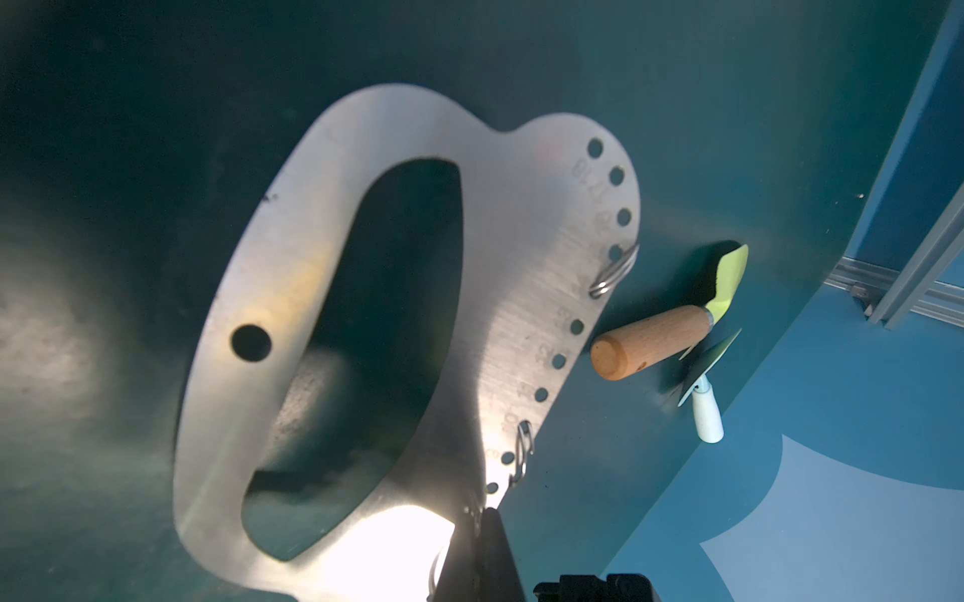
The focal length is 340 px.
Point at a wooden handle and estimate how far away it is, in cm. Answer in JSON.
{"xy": [630, 347], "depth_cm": 16.2}
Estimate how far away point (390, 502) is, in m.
0.133
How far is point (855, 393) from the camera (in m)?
0.495
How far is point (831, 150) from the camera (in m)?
0.250
